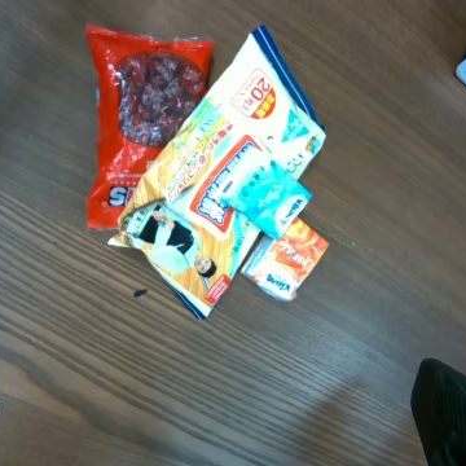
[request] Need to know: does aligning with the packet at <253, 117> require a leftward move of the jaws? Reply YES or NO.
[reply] NO
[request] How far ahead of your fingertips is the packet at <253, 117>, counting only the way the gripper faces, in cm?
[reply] 28.8 cm
